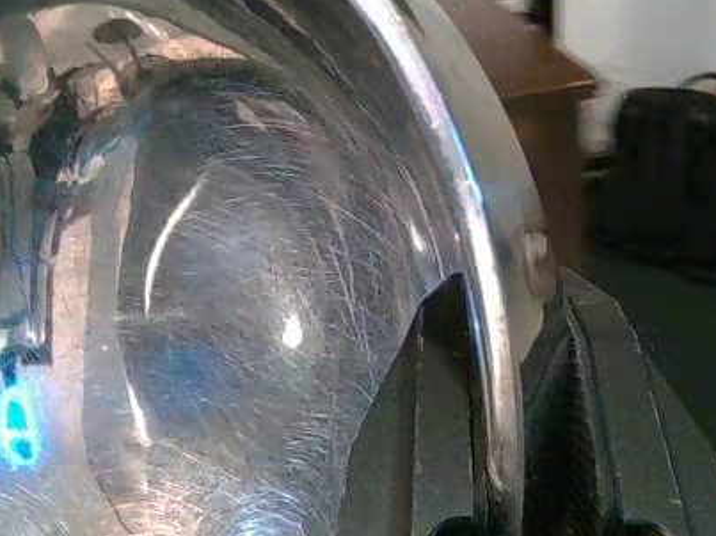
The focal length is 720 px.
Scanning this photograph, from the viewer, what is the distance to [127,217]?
148mm

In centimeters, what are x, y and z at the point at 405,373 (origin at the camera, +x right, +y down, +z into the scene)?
(0.5, 1.1, 7.9)

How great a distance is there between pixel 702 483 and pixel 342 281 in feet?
0.223

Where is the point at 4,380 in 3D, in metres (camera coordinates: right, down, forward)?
(-0.077, 0.024, 0.168)

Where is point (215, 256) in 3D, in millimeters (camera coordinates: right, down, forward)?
(-26, -3, 139)

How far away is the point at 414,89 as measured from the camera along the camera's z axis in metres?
0.068

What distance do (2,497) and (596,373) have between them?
14.2 cm

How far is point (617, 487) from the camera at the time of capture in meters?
0.066

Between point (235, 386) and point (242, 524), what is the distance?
0.082 feet

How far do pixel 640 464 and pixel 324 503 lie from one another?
0.230 ft

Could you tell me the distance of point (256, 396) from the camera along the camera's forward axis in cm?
13.6

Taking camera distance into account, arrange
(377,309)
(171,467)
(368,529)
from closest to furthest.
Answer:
(368,529) → (377,309) → (171,467)

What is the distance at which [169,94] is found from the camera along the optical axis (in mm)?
138

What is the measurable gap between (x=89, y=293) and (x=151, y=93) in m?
0.046

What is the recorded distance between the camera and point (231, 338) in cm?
13.9

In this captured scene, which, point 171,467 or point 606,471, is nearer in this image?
point 606,471

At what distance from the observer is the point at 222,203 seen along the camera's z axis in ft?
0.447

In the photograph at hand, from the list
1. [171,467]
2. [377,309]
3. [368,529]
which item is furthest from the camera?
[171,467]

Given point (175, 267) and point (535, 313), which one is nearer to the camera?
point (535, 313)

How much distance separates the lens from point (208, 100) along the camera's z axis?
133 mm

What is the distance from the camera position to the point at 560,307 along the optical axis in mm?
80
